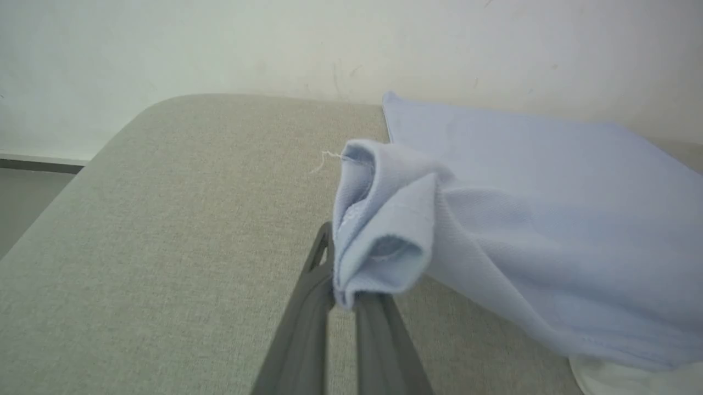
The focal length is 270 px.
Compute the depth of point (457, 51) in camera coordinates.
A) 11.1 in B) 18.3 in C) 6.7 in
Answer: B) 18.3 in
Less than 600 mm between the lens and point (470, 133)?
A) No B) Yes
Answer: B) Yes
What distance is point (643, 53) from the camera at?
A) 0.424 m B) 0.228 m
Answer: A) 0.424 m
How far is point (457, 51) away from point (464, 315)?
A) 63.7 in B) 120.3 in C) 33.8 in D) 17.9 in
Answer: D) 17.9 in
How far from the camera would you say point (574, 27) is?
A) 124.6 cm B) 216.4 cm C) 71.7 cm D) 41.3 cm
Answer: D) 41.3 cm
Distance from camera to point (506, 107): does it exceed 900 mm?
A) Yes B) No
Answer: B) No
